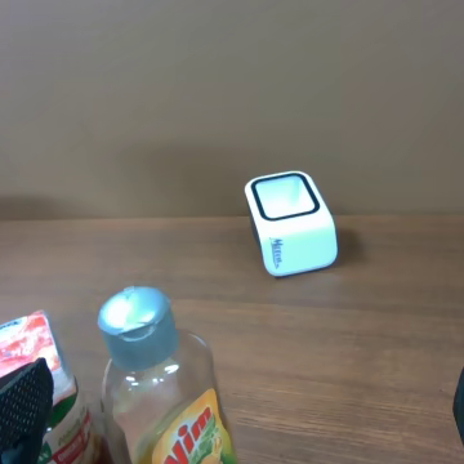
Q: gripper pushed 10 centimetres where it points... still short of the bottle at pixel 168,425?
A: no
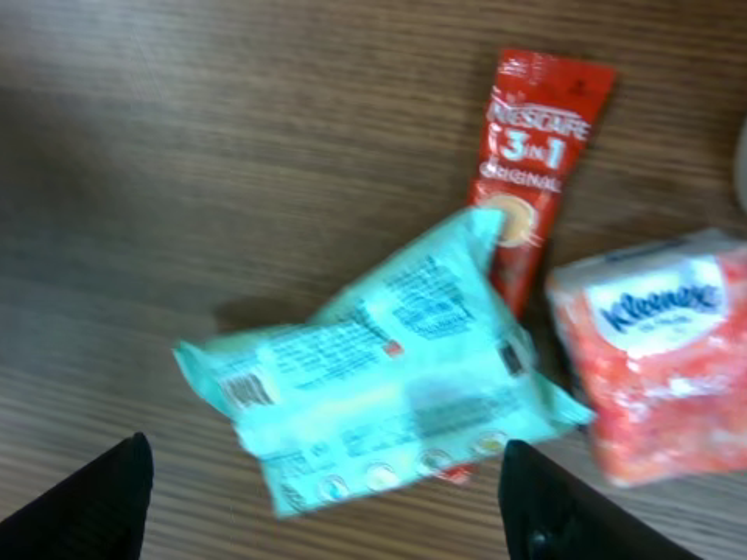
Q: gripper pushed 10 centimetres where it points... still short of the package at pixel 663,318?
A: no
